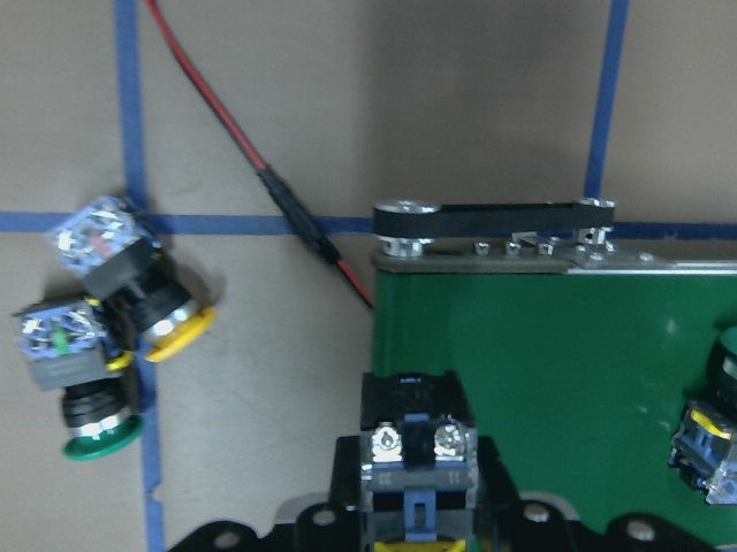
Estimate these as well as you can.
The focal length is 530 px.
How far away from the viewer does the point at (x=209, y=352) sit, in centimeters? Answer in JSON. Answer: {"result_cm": 29}
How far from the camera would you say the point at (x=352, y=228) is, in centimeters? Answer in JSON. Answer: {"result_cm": 28}
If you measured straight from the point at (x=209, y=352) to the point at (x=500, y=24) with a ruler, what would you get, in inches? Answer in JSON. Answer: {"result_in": 9}
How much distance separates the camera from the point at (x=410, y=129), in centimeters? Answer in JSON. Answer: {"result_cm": 27}
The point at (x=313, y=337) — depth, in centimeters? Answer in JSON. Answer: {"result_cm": 29}
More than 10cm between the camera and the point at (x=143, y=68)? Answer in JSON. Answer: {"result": true}
